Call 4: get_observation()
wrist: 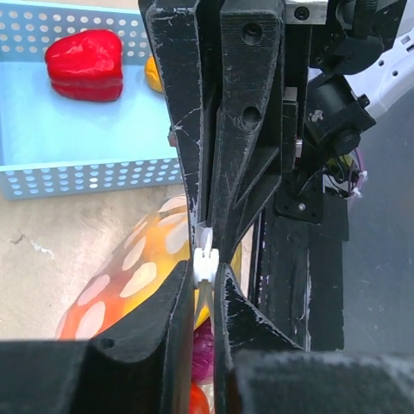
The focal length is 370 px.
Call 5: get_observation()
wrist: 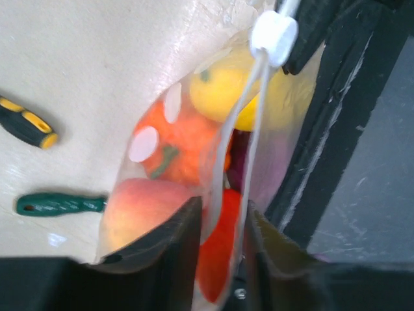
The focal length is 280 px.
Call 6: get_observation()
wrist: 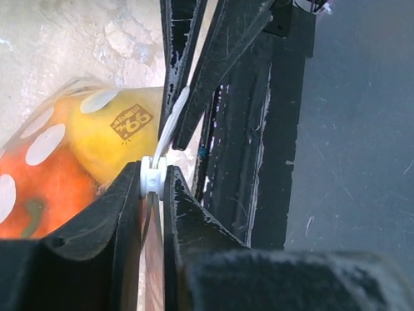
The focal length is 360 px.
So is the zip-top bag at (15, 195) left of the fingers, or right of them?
Left
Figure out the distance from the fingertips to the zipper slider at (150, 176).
21 millimeters
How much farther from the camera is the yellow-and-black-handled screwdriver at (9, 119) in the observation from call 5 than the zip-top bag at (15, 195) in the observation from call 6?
89 millimeters
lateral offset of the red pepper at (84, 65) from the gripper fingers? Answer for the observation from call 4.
Left by 155 millimeters
